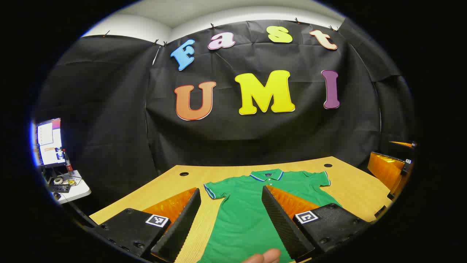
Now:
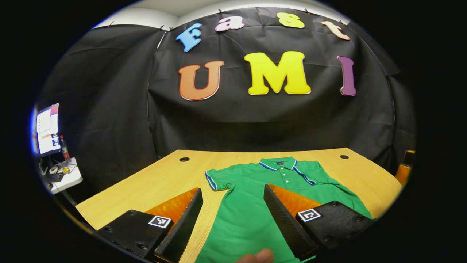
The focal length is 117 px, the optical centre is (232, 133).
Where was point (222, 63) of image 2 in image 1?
[215, 83]
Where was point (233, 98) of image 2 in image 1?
[225, 117]
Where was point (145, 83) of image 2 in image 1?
[143, 101]
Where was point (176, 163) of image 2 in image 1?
[177, 177]
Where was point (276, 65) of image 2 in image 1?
[264, 85]
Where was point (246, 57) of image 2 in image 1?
[236, 79]
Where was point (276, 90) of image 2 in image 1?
[264, 110]
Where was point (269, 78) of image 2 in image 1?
[257, 98]
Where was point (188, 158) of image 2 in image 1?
[187, 173]
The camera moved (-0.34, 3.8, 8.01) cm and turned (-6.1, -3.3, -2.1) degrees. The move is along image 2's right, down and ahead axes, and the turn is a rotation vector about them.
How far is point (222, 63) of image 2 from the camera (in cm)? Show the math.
Same point in image 1: (215, 83)
Lens distortion: too large to triangulate
Depth ≈ 60.1 cm
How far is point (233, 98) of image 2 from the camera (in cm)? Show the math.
Same point in image 1: (225, 117)
Lens distortion: too large to triangulate
Depth ≈ 61.9 cm
